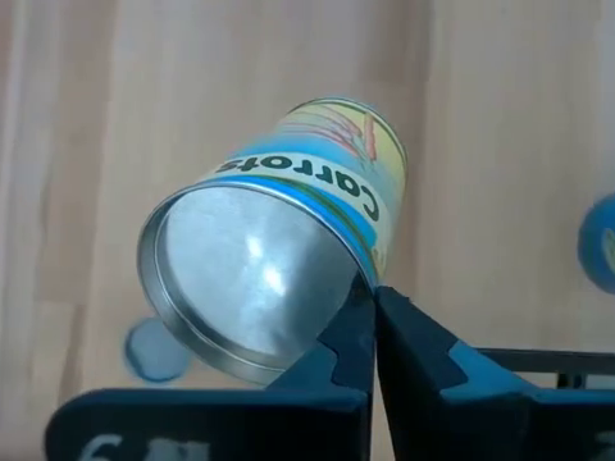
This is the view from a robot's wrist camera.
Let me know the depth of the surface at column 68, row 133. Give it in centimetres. The depth is 40.9 cm.
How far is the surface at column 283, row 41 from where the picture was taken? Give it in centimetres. Estimated at 40.3 cm.
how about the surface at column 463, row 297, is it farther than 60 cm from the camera Nope.
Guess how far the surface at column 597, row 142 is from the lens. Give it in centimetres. Estimated at 25.1 cm.
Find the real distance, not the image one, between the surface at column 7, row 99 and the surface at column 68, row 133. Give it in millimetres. Looks like 66 mm.
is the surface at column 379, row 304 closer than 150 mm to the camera Yep.
